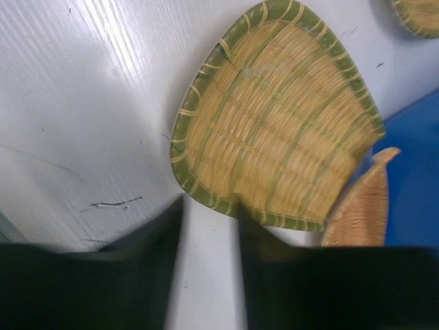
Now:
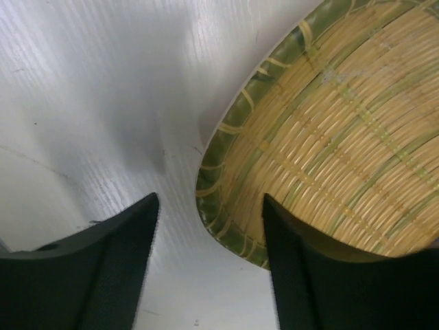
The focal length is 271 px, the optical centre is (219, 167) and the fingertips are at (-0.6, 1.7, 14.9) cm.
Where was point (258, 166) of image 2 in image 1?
[211, 140]
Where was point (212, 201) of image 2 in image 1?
[183, 166]
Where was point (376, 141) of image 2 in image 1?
[291, 114]
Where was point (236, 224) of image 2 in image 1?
[202, 183]
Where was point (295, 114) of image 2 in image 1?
[230, 101]
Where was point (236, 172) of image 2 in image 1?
[196, 145]
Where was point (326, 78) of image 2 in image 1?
[245, 73]
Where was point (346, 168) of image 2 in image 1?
[274, 136]
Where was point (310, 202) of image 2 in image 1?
[254, 164]
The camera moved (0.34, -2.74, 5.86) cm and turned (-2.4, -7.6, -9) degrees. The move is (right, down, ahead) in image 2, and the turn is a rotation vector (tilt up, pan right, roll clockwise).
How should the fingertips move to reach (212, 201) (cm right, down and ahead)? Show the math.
Match in image 1: (183, 166)
Lens distortion: small
Without the rotation = (183, 166) rotated by (2.4, 7.6, 9) degrees = (220, 152)
Parallax in y = 152 - 201 = -49 px
Pixels from centre = 152 - 167 = -15 px
Depth = (focal length × move down - pixels from centre × move ahead) / parallax = (271 × (-2.74) - (-15) × 5.86) / (-49) = (-742.54 - (-87.9)) / (-49) = -654.64 / (-49) = 13.4 cm
Right of the camera = (x - centre x) × depth / focal length = (212 - 219) × 13.4 / 271 = -0.3 cm
Down from the camera = (y - centre y) × depth / focal length = (201 - 167) × 13.4 / 271 = 1.7 cm
Offset = (right, down, depth) - fingertips = (-0.3, 1.7, 13.4) - (-0.6, 1.7, 14.9) = (0.3, 0.0, -1.5) cm
Between the fingers? maybe
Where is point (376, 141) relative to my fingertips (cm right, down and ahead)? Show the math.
Match in image 1: (291, 114)
Lens distortion: small, but the point shifts too little to triangulate reliably
Depth by eye ≈ 15.8 cm
Right of the camera = (x - centre x) × depth / focal length = (376 - 219) × 15.8 / 271 = 9.2 cm
Down from the camera = (y - centre y) × depth / focal length = (141 - 167) × 15.8 / 271 = -1.5 cm
Offset = (right, down, depth) - fingertips = (9.2, -1.5, 15.8) - (-0.6, 1.7, 14.9) = (9.8, -3.2, 0.9) cm
Between the fingers? no
